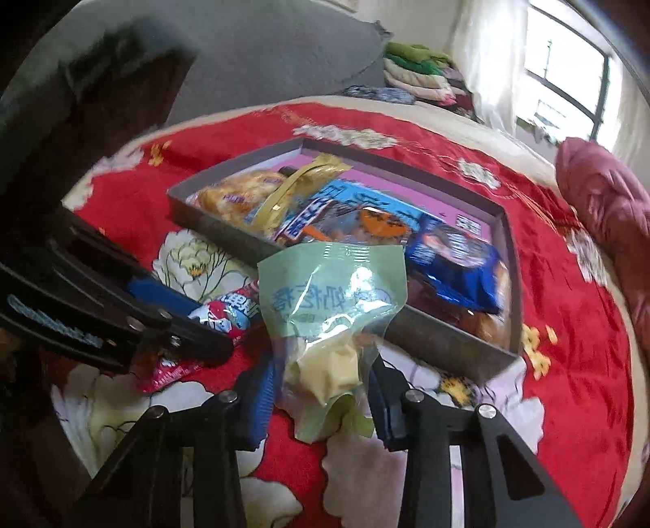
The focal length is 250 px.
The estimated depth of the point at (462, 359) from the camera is 122mm.
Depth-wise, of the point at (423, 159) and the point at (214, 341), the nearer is the point at (214, 341).
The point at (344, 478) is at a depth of 89mm.
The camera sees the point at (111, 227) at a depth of 183mm.
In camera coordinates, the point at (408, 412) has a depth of 71mm.
